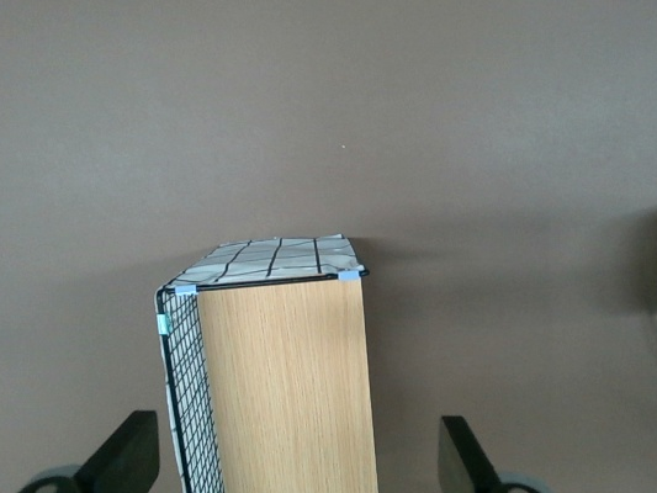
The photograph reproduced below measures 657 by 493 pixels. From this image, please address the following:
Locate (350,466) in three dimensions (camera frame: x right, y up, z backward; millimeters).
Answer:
(20, -194, -413)

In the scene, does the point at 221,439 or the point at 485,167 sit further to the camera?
the point at 485,167

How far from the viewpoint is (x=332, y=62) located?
55.2cm

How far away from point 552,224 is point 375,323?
248mm

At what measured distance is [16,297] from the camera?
56.9cm

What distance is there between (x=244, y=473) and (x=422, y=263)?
0.310m

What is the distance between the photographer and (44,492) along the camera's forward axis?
3.81 inches

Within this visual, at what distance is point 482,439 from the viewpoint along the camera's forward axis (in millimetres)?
625

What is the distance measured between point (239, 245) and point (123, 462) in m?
0.434

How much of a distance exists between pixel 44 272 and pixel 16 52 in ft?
0.825

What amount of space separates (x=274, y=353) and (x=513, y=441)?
395 mm

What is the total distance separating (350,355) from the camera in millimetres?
400

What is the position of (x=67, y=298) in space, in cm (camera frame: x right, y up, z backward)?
(-31.5, -6.3, -57.1)

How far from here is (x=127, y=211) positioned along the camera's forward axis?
1.846 feet

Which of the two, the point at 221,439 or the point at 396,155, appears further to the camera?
the point at 396,155

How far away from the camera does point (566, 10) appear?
0.554 meters

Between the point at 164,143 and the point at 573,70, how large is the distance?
48.4 cm

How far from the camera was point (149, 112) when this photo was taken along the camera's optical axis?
55.2cm

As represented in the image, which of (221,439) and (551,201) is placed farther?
(551,201)

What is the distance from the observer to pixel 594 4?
1.823 feet

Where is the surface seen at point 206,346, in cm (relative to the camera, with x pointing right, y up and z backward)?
(-10.3, -8.5, -40.0)

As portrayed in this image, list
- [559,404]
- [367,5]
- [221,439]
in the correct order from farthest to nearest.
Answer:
[559,404]
[367,5]
[221,439]

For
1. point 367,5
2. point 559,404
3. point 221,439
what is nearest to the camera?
point 221,439
